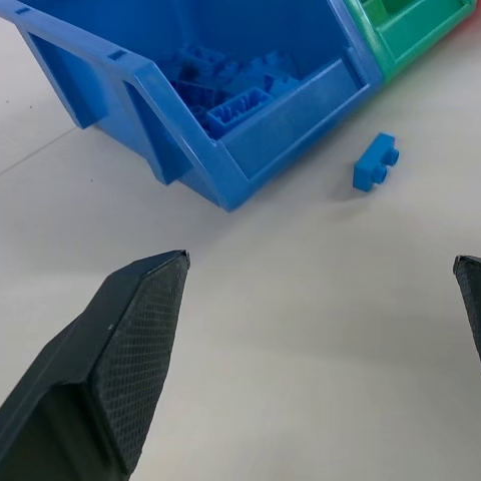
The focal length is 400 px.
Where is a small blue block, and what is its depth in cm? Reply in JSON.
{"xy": [382, 155], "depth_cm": 20.4}
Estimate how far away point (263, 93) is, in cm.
20.5
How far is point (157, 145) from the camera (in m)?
0.194
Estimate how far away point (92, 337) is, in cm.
6.2
